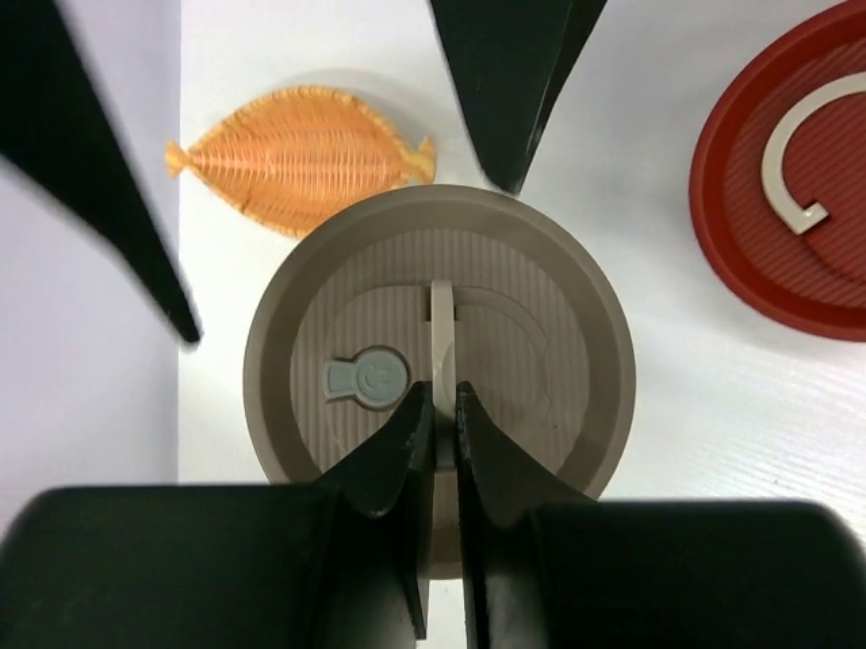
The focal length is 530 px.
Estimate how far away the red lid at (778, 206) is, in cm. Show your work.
Real size: about 9.8 cm
Edge pixels: (778, 41), (778, 319)
Apparent size = 319 - 41 = 278 px
Distance from the camera = focal length * real size / apparent size = 530 * 9.8 / 278 = 18.7 cm
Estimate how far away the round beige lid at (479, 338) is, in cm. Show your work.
Real size: about 11.0 cm
Edge pixels: (251, 328), (631, 346)
Apparent size = sqrt((631 - 251)^2 + (346 - 328)^2) = 380 px
Distance from the camera = focal length * real size / apparent size = 530 * 11.0 / 380 = 15.3 cm
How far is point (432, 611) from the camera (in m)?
0.416
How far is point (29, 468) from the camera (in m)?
0.523
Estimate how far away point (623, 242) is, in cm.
28.5
